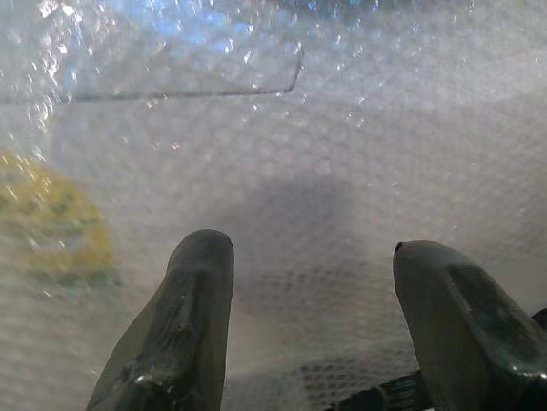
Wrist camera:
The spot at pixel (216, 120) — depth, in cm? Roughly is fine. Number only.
17

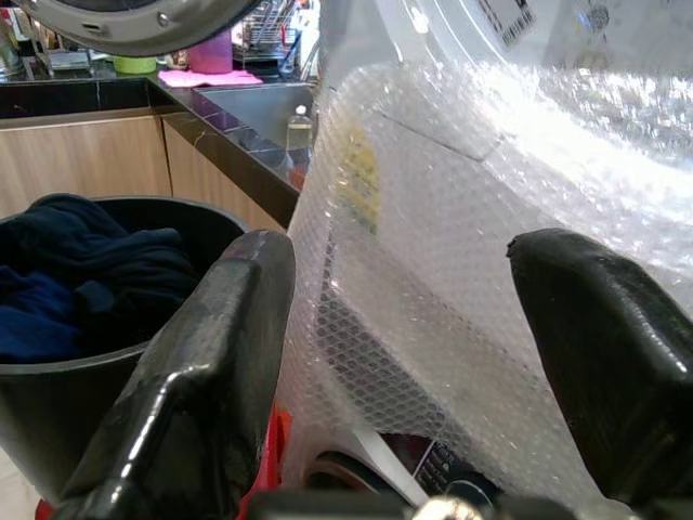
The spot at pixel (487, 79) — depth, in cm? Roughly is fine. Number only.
22

